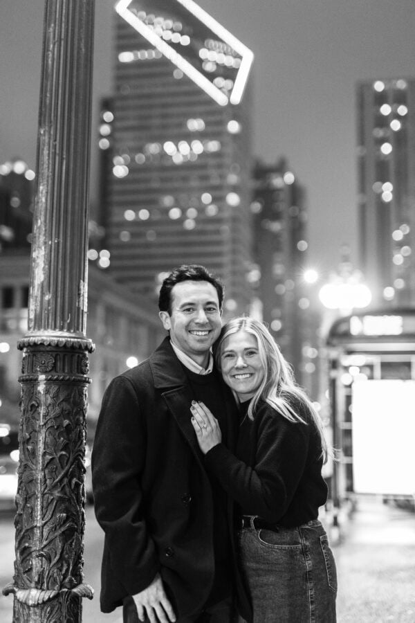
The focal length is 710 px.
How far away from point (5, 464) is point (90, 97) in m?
14.9

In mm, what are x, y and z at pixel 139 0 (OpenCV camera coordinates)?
(-447, -2040, 4680)

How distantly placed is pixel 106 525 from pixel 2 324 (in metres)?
70.0

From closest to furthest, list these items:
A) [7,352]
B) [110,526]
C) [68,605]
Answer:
[110,526]
[68,605]
[7,352]

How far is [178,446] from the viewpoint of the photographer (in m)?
3.63

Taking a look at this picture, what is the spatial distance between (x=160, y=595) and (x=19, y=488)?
1.17 m

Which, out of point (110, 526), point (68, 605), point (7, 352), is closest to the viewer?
point (110, 526)

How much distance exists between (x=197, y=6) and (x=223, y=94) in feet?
2.11

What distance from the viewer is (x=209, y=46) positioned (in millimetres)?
4934

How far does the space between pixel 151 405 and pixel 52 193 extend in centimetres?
147

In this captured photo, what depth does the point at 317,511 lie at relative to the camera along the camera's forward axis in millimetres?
3861

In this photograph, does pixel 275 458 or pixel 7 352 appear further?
pixel 7 352

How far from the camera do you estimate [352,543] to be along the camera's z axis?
1186 cm

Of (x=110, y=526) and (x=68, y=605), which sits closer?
(x=110, y=526)

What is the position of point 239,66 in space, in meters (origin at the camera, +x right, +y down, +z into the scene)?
(0.21, -1.63, 4.76)

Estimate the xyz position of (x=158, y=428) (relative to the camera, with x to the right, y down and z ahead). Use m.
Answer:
(-0.25, 0.59, 3.61)

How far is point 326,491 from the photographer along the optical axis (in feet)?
13.0

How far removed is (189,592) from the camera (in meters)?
3.46

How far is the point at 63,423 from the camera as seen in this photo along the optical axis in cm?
411

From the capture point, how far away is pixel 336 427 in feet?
45.1

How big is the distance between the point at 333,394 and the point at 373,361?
152 cm

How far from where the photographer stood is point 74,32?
4445 mm
